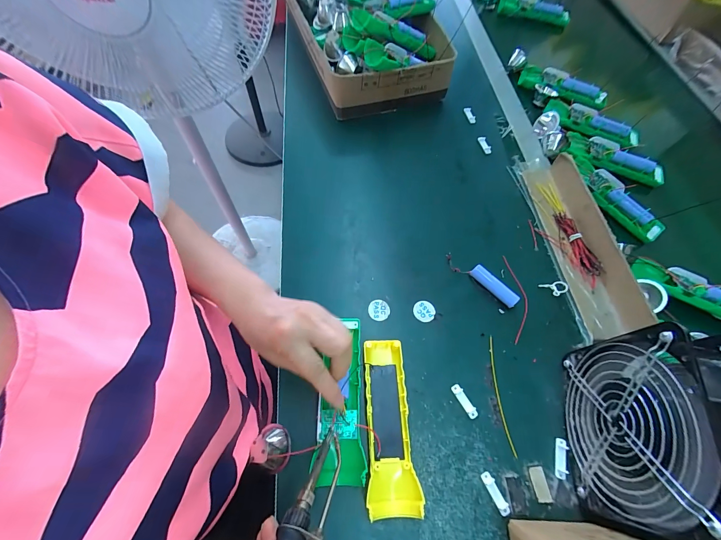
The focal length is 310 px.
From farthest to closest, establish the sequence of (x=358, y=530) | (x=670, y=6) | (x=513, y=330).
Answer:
(x=670, y=6) > (x=513, y=330) > (x=358, y=530)

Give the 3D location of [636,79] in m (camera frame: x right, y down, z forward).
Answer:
(0.744, -0.514, 0.827)

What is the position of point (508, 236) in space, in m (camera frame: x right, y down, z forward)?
(0.217, -0.049, 0.449)

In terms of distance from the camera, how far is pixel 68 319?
0.17 meters

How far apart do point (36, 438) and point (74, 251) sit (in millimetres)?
94

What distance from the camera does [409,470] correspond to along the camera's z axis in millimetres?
298

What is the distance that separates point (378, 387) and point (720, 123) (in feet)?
3.02

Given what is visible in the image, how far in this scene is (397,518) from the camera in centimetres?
29.7

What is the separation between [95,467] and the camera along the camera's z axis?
16.6cm

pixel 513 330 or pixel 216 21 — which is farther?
pixel 216 21

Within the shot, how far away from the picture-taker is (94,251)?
18.1 cm

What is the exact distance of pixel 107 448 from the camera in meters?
0.17

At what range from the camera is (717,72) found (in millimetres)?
653

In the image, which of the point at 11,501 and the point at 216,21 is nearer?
the point at 11,501

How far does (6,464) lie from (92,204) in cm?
13.8

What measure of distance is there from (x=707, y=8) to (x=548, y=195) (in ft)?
2.49

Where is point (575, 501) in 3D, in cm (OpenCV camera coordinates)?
(21.5, 23.1, 30.8)

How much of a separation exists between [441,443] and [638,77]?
107.2 centimetres

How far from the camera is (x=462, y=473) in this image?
0.32 meters

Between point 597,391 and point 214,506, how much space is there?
14.22 inches

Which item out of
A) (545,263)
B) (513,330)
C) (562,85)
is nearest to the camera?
(513,330)

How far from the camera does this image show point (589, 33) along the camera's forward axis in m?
0.92

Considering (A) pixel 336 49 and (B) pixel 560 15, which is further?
(B) pixel 560 15
